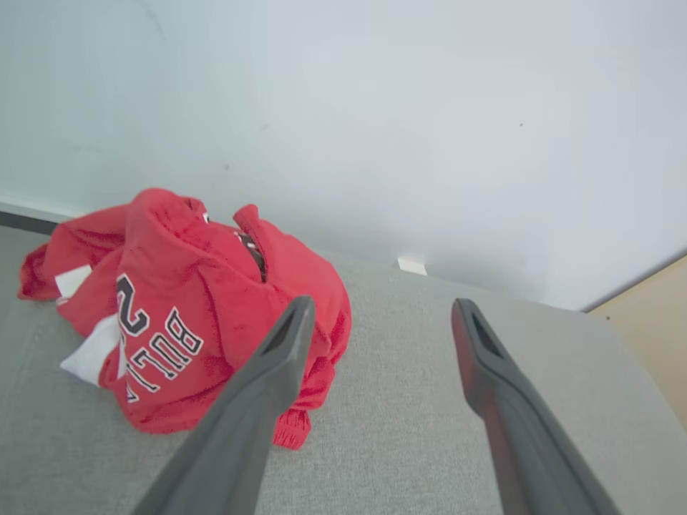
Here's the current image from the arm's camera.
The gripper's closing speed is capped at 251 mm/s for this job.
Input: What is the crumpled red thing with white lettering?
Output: A piece of clothing
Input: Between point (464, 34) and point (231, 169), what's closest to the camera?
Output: Point (464, 34)
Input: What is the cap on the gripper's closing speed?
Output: The closing speed is capped at 251 mm/s.
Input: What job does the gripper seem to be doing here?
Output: Probably picking up or handling laundry
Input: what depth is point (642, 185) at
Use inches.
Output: About 20.8 inches
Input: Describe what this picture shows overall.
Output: A crumpled red garment with white lettering lies on a flat grey surface in front of a pale wall. Two dark gripper fingers reach in from the bottom of the view, and a tan surface shows at the right edge.
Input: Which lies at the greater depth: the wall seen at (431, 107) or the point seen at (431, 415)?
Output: The wall
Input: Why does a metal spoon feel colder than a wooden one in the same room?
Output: Metal conducts heat away from your hand faster than wood does.
